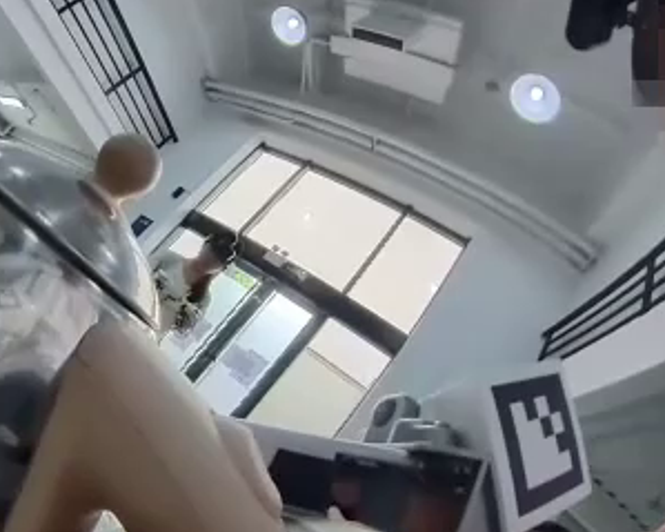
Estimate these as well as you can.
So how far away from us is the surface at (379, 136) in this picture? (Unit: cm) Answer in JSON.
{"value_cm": 471}
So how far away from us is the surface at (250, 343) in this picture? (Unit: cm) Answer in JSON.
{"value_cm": 382}
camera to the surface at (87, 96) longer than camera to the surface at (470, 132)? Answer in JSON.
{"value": false}
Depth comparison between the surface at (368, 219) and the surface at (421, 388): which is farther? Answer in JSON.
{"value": "surface at (368, 219)"}
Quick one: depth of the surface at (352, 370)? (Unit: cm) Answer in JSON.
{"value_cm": 375}
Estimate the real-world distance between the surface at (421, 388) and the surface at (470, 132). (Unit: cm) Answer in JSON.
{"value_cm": 346}
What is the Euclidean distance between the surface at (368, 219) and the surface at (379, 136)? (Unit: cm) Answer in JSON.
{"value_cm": 110}
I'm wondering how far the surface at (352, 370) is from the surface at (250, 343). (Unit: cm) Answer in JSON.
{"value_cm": 123}
